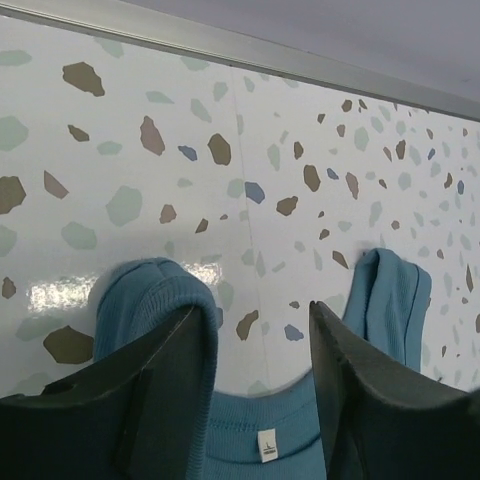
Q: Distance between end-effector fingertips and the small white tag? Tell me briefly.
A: Distance is 4.7 inches.
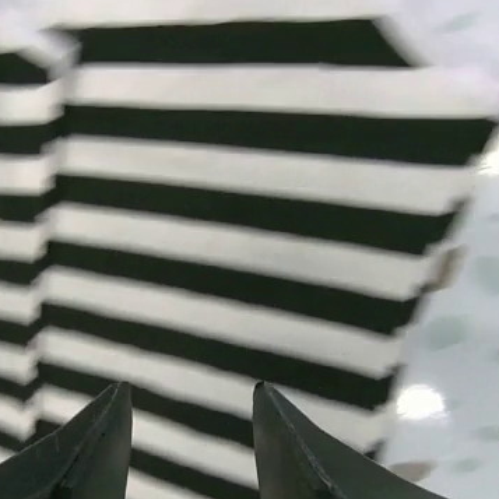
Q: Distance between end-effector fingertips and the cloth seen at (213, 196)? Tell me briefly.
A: Distance is 5.6 inches.
